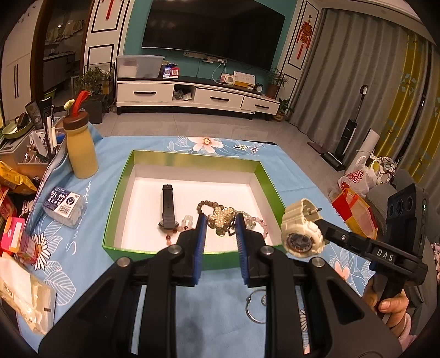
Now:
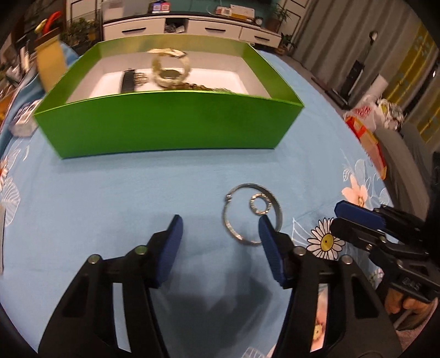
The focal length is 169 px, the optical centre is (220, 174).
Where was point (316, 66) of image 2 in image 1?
[312, 129]
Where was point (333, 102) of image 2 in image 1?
[329, 165]
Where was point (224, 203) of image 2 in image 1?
[246, 302]
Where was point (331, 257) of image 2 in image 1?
hidden
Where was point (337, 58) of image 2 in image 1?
[331, 119]
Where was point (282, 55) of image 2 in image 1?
[280, 121]
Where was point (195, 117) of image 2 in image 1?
[231, 258]
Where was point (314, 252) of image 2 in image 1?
[302, 322]
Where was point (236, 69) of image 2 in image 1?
[249, 182]
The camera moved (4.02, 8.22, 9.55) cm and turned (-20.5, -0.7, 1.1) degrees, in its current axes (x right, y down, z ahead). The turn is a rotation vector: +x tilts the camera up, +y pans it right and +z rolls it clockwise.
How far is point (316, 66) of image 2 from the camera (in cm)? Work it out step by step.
In image 1: (312, 129)
Lens distortion: too large to triangulate
Depth by eye ≈ 174.6 cm
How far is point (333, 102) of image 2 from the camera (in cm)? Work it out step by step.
In image 1: (329, 165)
Lens distortion: too large to triangulate
Depth by eye ≈ 148.5 cm
